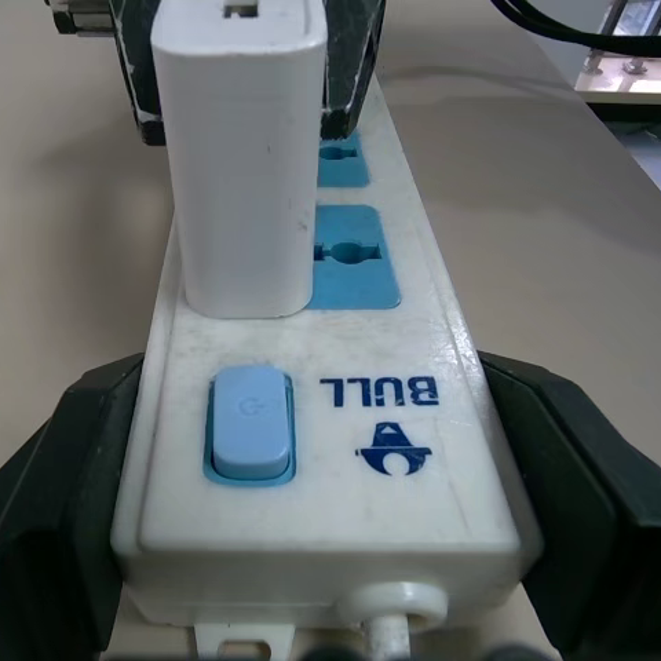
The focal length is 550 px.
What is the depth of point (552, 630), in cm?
6.9
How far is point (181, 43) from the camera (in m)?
0.07
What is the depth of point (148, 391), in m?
0.09
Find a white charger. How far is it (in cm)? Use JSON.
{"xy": [237, 165], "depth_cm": 7.5}
